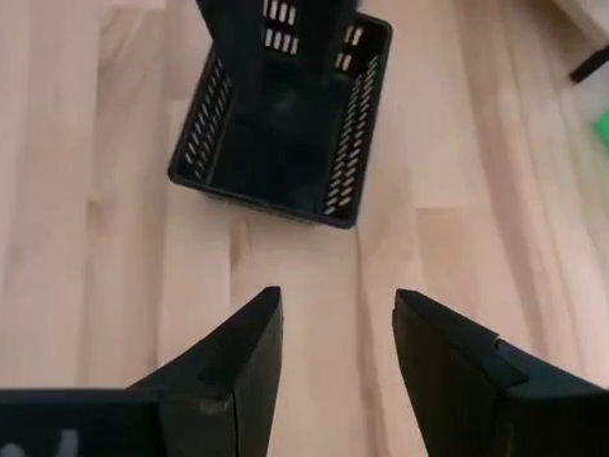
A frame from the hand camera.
The range from the camera to the spot at pixel (538,356) is 30.3 cm.
The range from the camera to the spot at pixel (246,370) is 6.3 cm.
The range from the camera to the spot at pixel (600,24) is 34.1 cm.
The range from the camera to the spot at pixel (574,142) is 36.1 cm.
The range from the camera to the spot at pixel (292,92) is 32.1 cm.
The range from the camera to the spot at pixel (449,288) is 30.3 cm.
